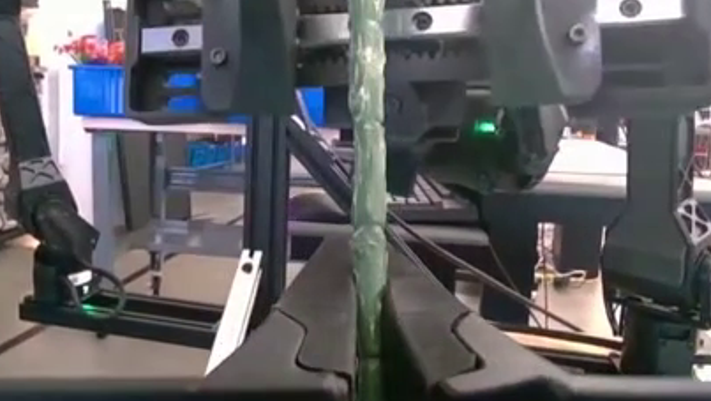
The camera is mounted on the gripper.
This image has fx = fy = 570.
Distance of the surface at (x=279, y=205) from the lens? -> 0.551 m
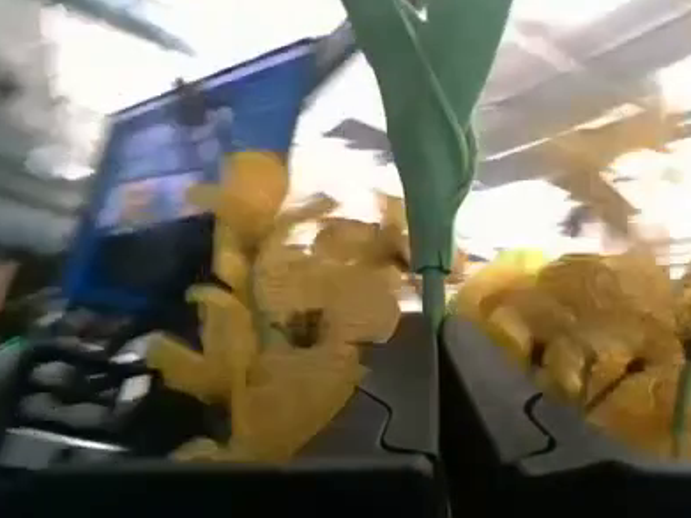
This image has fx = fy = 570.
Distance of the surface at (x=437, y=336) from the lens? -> 0.097 m
